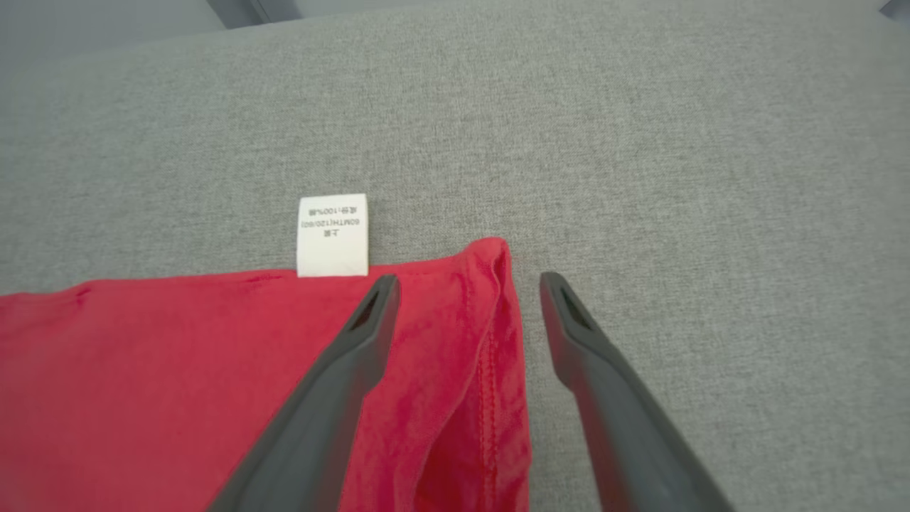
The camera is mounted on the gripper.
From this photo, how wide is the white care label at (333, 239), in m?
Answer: 0.03 m
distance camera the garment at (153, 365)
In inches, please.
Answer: 5 in
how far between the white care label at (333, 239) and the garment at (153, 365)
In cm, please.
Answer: 8 cm
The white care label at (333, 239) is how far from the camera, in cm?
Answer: 13 cm
